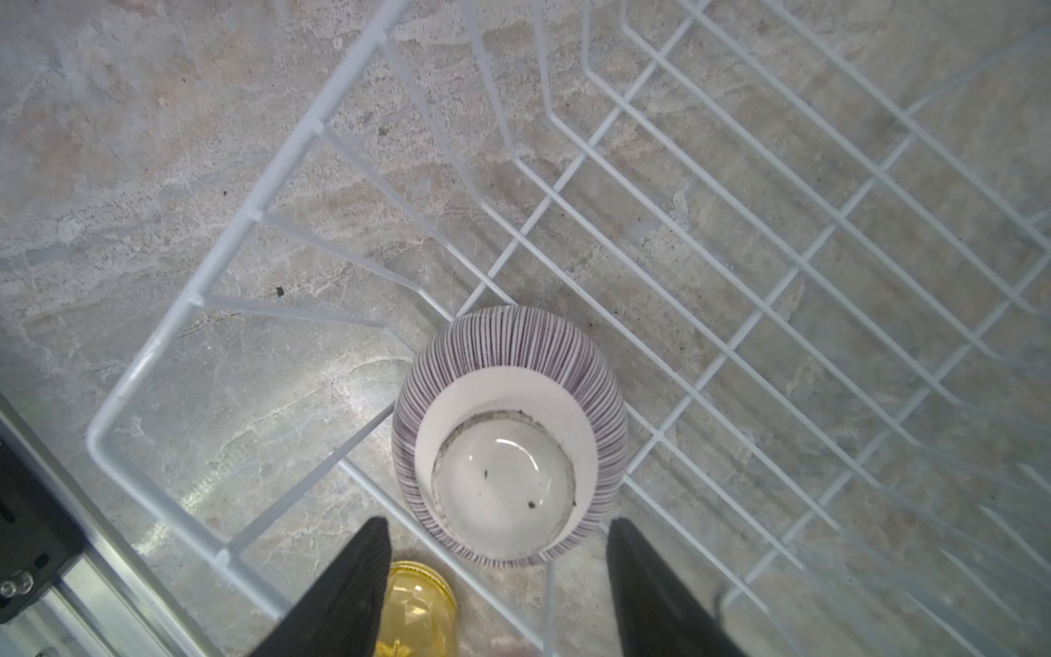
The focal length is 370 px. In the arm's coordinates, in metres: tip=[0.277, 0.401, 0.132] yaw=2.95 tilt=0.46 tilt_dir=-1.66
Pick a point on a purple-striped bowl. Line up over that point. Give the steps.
Purple-striped bowl: at (509, 441)
Going straight down, the gripper lands at: (498, 486)
Offset right in the picture: about 0.004 m
Offset up in the picture: about 0.015 m
Picture right, in the arm's axes = (cos(yaw), sin(yaw)) = (cos(2.95), sin(2.95)) = (-0.982, 0.190)
Picture up, in the arm's axes = (-sin(yaw), cos(yaw)) = (-0.190, -0.982)
Move = offset right * picture right + offset up * picture up = 0.004 * (-0.982, 0.190) + 0.015 * (-0.190, -0.982) = (-0.007, -0.014) m
Goal = tip + move = (0.277, 0.401) + (-0.007, -0.014) = (0.270, 0.387) m
Length of the move = sqrt((-0.007)^2 + (-0.014)^2) = 0.016 m
Lined up before moving (within 0.02 m)? 0.016 < 0.02, so yes
